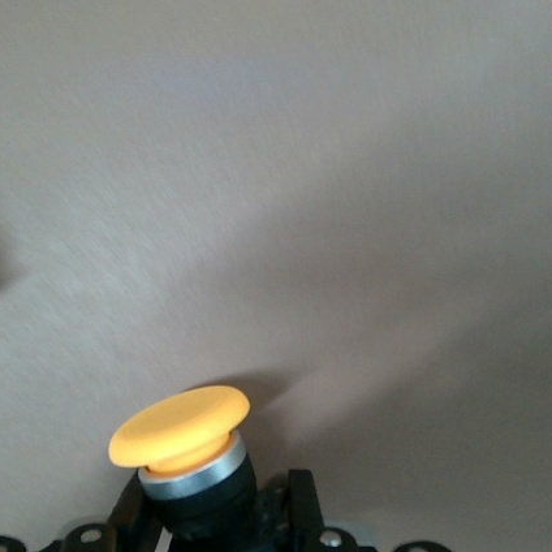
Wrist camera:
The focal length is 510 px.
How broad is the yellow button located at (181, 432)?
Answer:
3.9 centimetres
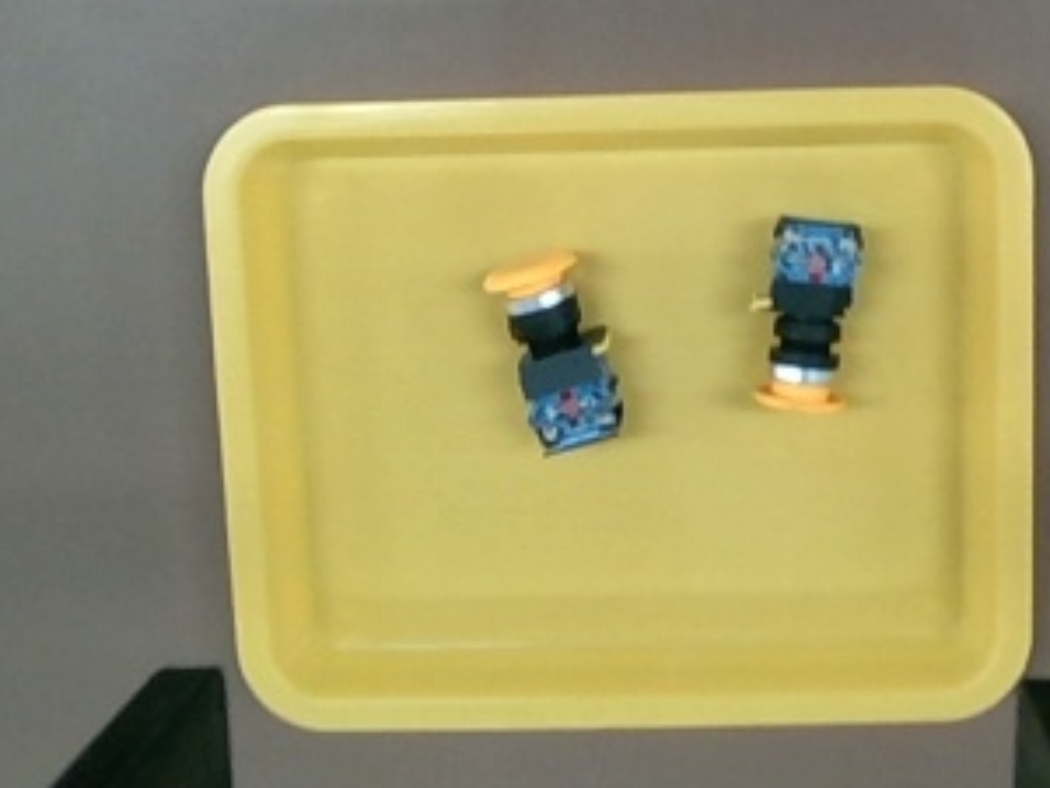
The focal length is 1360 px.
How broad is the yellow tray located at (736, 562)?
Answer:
33.2 centimetres
